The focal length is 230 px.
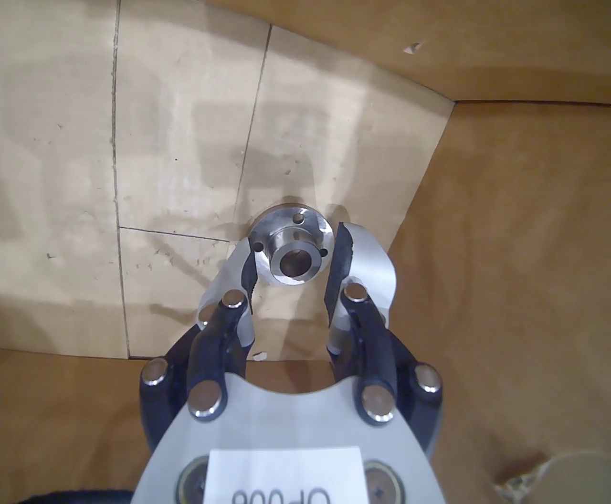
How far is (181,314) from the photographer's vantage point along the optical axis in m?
0.17

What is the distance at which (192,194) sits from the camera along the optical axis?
14.2cm

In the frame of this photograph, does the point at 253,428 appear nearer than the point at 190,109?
Yes

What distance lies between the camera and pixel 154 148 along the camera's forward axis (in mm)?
126

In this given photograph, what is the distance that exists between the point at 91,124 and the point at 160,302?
12.1 cm

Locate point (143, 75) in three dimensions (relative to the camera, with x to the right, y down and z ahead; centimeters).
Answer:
(-8.0, -8.5, 11.1)

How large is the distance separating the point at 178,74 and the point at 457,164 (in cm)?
18.0

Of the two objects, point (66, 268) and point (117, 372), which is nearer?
point (66, 268)

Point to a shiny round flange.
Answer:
(290, 251)

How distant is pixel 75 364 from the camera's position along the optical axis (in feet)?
0.58

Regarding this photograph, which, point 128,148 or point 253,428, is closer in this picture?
point 253,428

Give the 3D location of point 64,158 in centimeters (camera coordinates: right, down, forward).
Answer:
(-13.1, -4.6, 11.8)

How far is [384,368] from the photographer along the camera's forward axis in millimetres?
66

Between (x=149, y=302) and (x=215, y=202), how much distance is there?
0.09 m

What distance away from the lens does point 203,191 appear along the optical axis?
142 millimetres

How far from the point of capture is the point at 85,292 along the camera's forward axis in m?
0.15

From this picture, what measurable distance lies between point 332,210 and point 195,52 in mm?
120

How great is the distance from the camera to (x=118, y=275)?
0.499 ft
